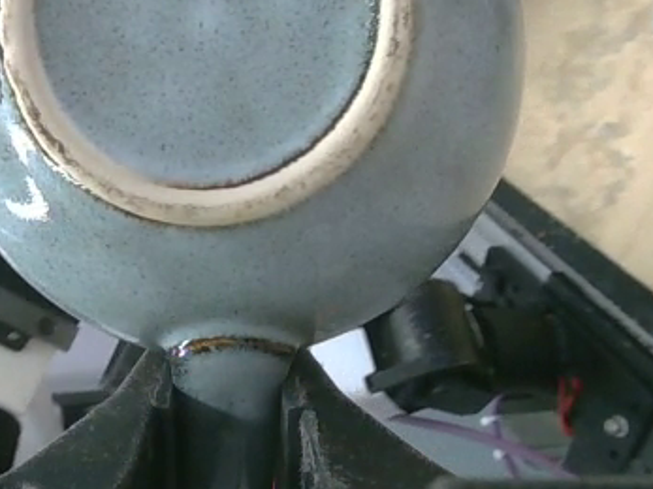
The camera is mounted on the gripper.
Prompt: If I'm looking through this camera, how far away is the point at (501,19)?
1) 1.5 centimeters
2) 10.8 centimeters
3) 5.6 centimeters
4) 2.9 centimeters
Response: 2

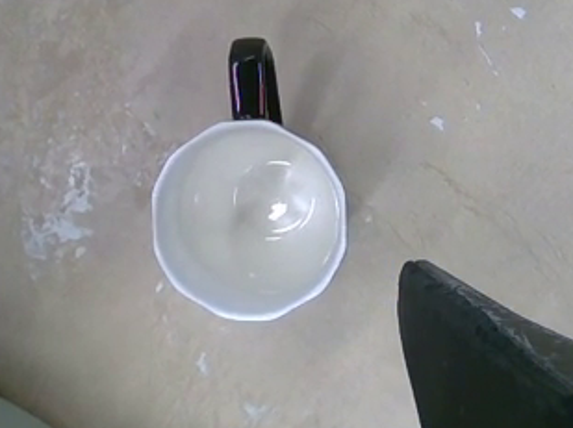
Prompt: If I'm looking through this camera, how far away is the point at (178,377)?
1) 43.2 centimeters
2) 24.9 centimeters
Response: 1

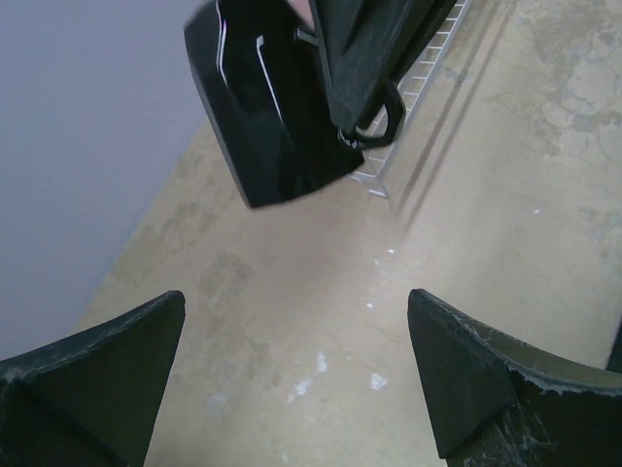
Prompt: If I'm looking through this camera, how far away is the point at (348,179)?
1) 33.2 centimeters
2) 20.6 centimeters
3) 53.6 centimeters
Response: 3

